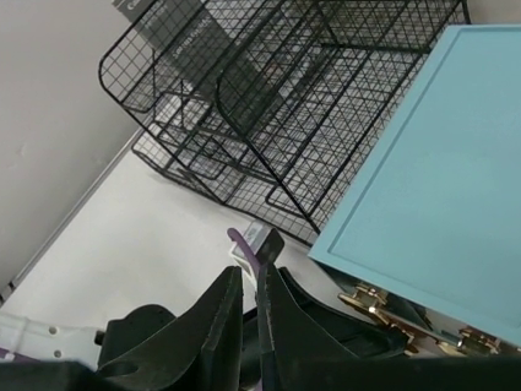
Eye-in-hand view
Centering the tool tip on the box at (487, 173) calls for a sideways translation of 14.6 centimetres right.
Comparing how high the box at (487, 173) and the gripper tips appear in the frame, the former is higher.
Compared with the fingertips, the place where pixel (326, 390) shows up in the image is lower.
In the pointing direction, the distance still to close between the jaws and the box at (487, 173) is 13.5 centimetres.
